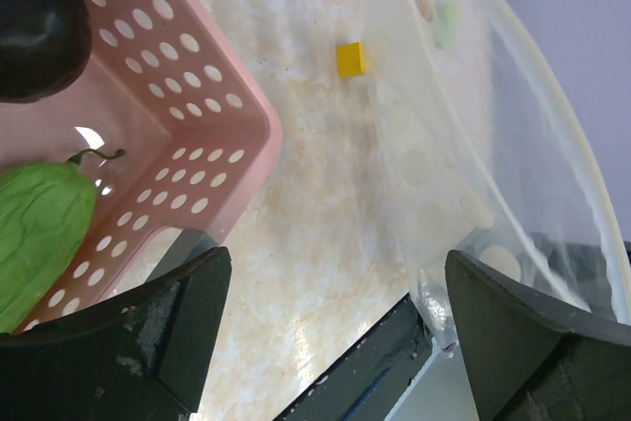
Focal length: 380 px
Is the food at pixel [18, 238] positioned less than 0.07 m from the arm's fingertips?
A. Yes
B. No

B

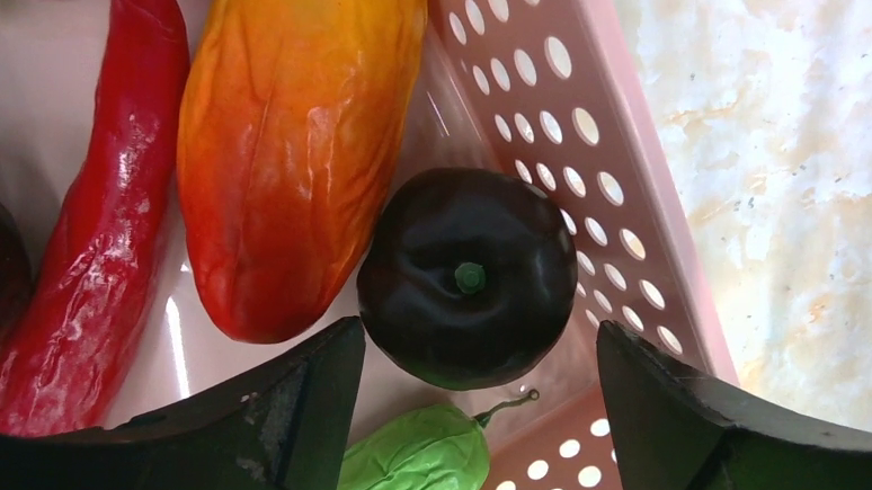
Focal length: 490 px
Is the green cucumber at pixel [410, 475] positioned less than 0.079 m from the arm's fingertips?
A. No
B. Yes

B

